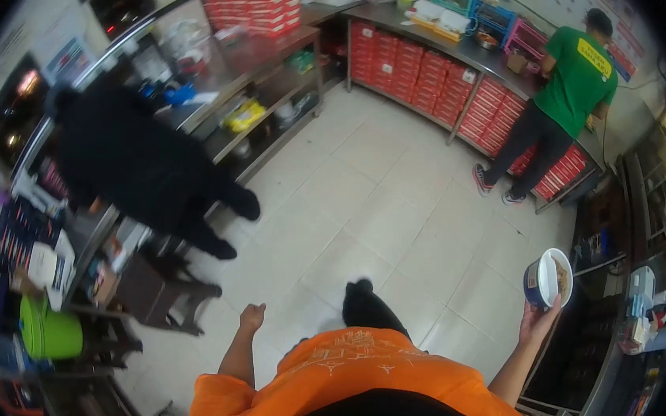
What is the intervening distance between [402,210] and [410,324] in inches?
27.69

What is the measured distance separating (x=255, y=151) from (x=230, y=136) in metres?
0.195

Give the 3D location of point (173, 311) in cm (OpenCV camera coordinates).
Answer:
(-82.9, 53.1, 98.6)

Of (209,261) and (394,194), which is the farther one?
(394,194)

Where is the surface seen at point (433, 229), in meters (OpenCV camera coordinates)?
(0.634, 0.133, 1.451)

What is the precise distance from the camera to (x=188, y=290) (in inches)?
46.88

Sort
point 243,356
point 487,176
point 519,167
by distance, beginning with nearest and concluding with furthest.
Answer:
1. point 243,356
2. point 519,167
3. point 487,176

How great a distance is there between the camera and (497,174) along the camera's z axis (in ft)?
4.800

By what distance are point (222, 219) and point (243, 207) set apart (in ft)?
0.495

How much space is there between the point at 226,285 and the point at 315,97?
1.402 m

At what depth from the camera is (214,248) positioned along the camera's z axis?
4.349ft

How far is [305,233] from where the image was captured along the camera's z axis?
1.433m

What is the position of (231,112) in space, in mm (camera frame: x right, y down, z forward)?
(-565, -545, 1222)

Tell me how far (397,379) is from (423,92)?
1.705m

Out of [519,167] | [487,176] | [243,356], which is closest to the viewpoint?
[243,356]

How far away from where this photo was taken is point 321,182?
1.600 m

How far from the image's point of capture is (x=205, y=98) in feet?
2.924

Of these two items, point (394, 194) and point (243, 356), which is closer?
point (243, 356)

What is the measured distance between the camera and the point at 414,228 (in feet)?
4.759

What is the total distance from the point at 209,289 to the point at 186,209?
19.32 inches

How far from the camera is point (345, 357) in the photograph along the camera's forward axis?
24.6 centimetres

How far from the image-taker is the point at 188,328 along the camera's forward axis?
3.532 ft

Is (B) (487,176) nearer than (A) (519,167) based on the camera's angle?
No
